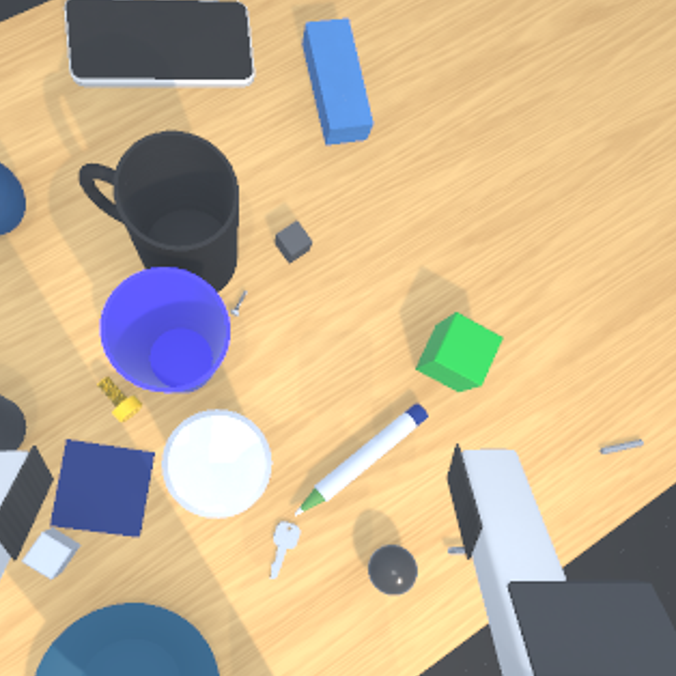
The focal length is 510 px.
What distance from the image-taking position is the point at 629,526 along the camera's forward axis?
1.37 m

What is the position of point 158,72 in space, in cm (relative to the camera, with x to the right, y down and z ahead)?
(-15.3, -21.6, 47.0)

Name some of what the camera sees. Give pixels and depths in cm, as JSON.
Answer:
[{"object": "mug", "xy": [175, 203], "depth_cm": 43.8}, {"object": "marker", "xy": [364, 457], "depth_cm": 42.0}, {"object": "can", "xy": [216, 463], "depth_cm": 29.5}, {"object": "cup", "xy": [164, 330], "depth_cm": 41.9}, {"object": "key", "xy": [283, 543], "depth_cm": 40.2}, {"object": "tile", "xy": [102, 489], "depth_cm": 38.5}]

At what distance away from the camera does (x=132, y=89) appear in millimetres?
470

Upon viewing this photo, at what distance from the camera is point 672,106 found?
58.4 cm

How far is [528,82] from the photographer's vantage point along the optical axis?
0.55m

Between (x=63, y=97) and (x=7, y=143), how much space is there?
2.36 inches

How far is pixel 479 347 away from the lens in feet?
1.42

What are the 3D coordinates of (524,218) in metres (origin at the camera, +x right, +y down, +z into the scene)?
(0.172, -0.104, 0.521)

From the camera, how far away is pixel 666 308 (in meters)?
0.53

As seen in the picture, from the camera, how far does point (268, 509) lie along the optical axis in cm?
41.0

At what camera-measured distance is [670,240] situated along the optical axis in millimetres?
550
